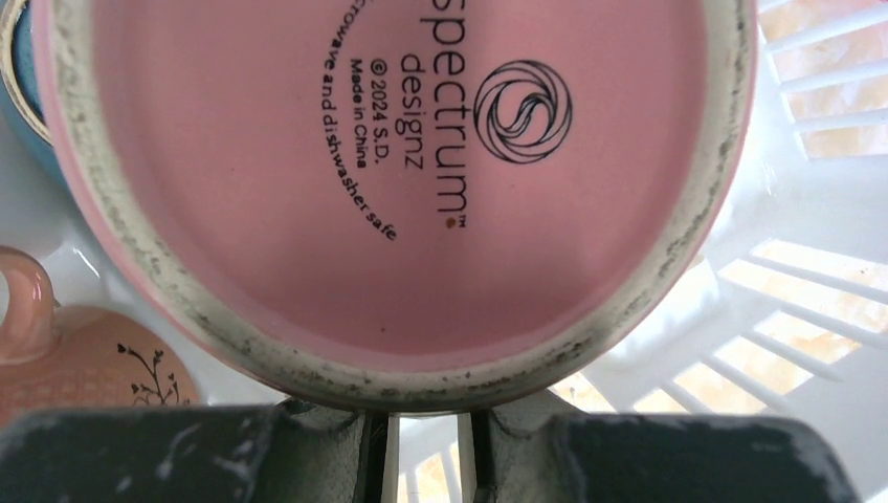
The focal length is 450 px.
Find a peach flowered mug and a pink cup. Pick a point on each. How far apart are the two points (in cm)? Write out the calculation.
Peach flowered mug: at (84, 358), depth: about 15.4 cm
Pink cup: at (399, 189), depth: about 7.1 cm
Difference in the image plane: about 12.6 cm
Depth difference = 15.4 - 7.1 = 8.3 cm
Distance = sqrt(difference in the image plane^2 + depth difference^2) = sqrt(12.6^2 + 8.3^2) = 15.1 cm
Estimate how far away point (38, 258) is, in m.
0.168
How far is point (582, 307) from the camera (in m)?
0.077
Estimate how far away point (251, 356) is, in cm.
7.1
